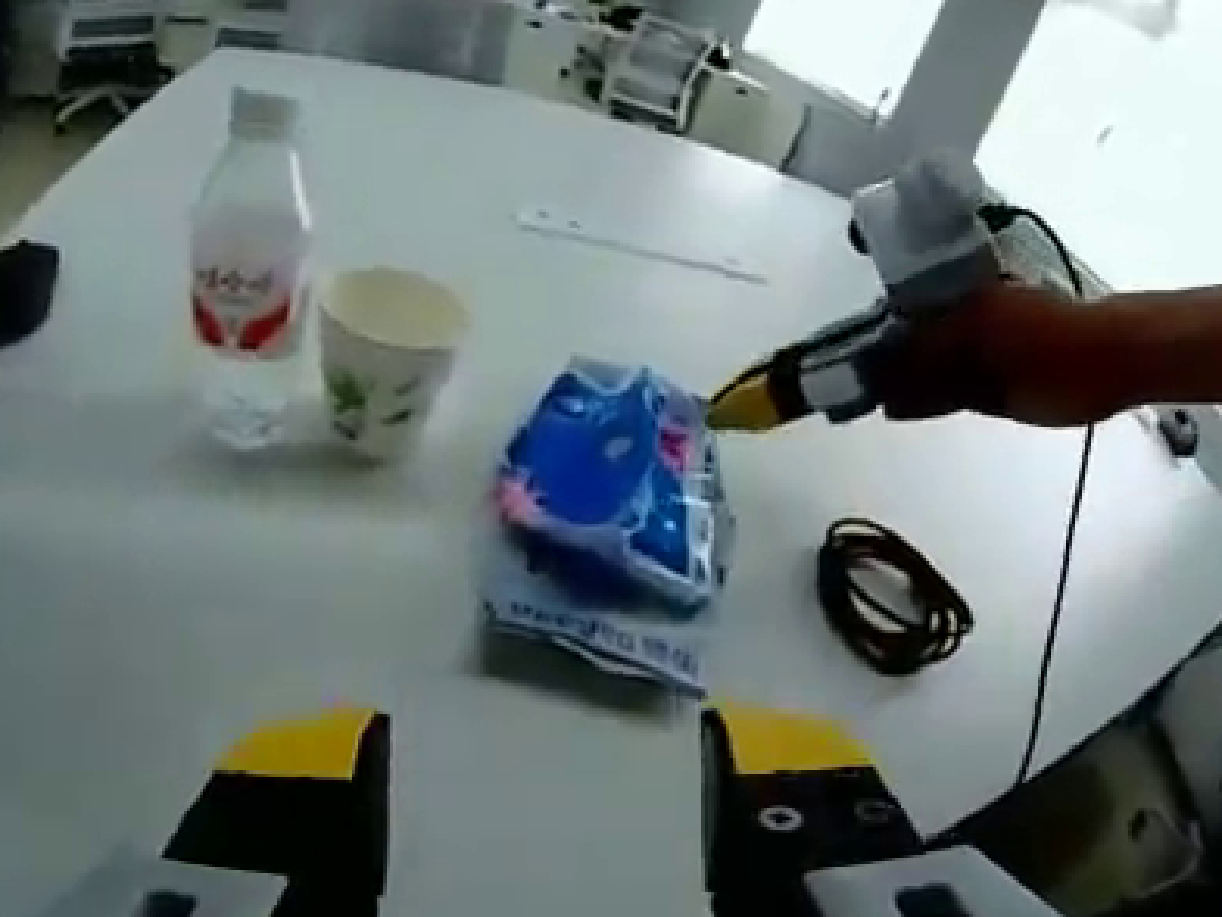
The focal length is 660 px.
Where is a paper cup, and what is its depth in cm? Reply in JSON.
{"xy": [372, 354], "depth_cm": 27.4}
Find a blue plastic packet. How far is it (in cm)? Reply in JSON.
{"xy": [612, 497], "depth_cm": 31.3}
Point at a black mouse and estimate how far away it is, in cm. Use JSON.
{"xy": [10, 291], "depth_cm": 29.3}
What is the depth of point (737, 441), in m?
0.442
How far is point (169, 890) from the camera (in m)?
0.053
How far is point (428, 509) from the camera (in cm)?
31.5
